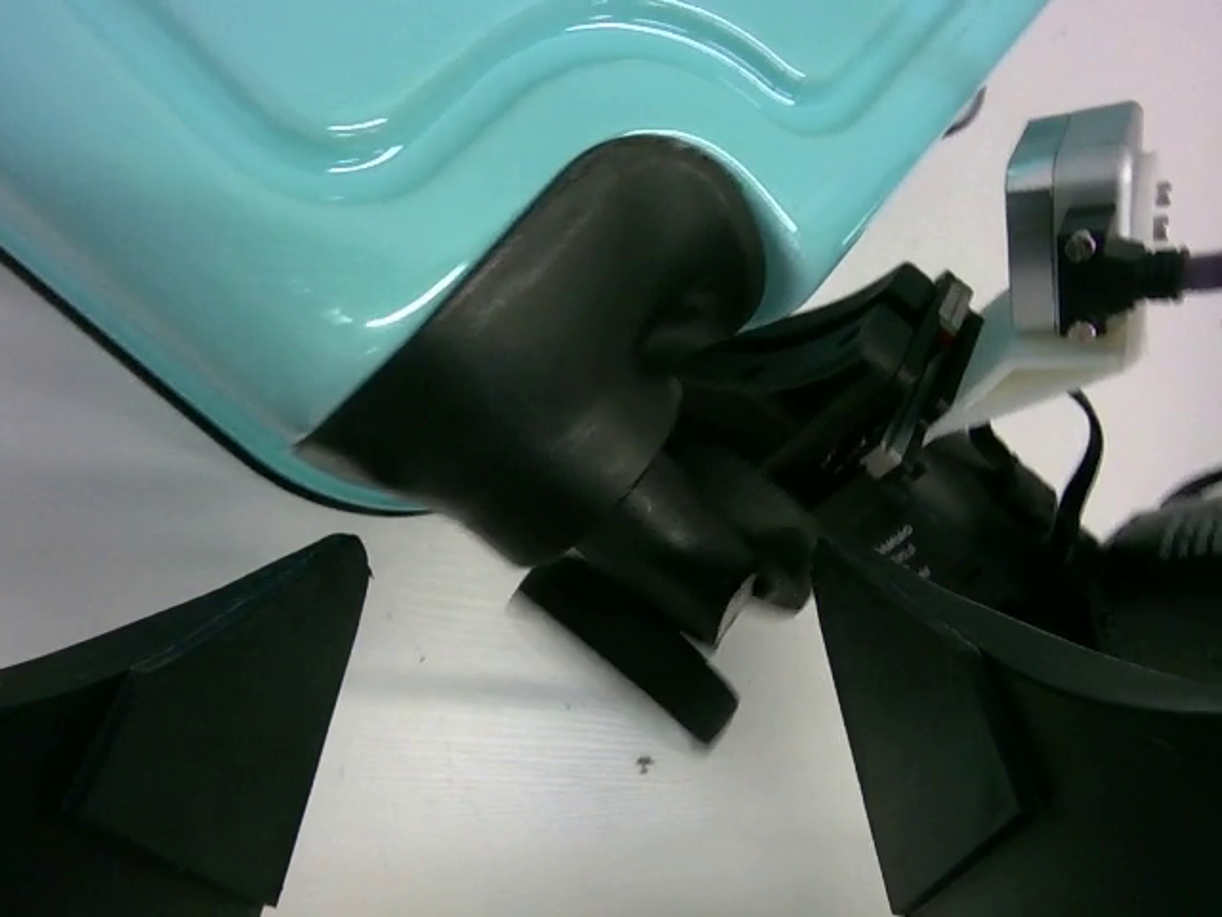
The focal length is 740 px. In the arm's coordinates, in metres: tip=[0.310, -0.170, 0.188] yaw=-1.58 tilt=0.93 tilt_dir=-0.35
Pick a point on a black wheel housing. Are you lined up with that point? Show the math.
Black wheel housing: pixel (575, 344)
Where the gripper would land if it went straight down: (576, 545)
Error right in the image ≈ -0.017 m
Error up in the image ≈ 0.034 m
Image right, in the arm's axes = (cos(yaw), sin(yaw)) = (cos(-1.58), sin(-1.58)) = (-0.009, -1.000)
Image up, in the arm's axes = (-sin(yaw), cos(yaw)) = (1.000, -0.009)
Move = error right × image right + error up × image up = -0.017 × (-0.009, -1.000) + 0.034 × (1.000, -0.009) = (0.034, 0.017) m
Goal = tip + move = (0.310, -0.170) + (0.034, 0.017) = (0.344, -0.153) m
Distance to move = √(0.034² + 0.017²) = 0.038 m
Lined up (within 0.02 m)? 0.038 ≥ 0.02, so no
